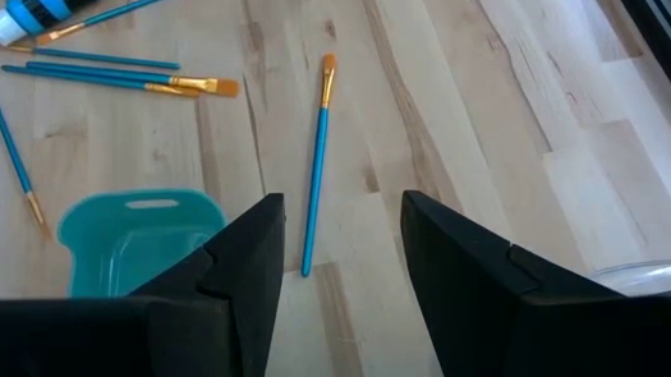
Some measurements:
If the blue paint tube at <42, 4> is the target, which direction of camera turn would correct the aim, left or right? left
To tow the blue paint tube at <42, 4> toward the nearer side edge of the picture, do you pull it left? yes
